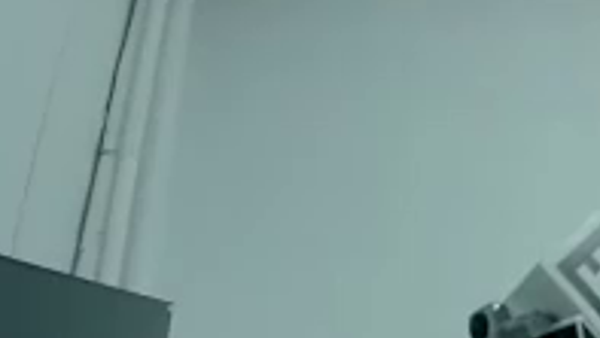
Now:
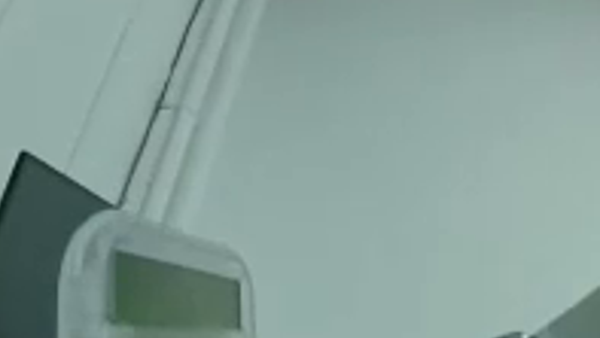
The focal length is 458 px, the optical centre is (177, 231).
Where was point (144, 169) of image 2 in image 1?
[94, 219]
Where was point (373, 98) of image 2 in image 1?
[309, 108]
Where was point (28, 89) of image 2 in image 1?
out of view
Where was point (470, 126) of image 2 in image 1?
[408, 119]
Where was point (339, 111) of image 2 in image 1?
[278, 125]
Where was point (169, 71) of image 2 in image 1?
[103, 115]
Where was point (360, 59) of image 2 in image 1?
[291, 71]
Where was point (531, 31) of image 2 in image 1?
[451, 16]
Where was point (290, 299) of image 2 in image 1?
[263, 321]
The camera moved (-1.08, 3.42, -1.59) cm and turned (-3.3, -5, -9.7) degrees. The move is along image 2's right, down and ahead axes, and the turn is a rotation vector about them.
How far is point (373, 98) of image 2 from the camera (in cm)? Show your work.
Match in image 1: (309, 108)
Lens distortion: too large to triangulate
Estimated depth ≈ 138.8 cm
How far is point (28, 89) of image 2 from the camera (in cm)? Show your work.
Match in image 1: out of view, so can't triangulate
Estimated depth ≈ 72.9 cm
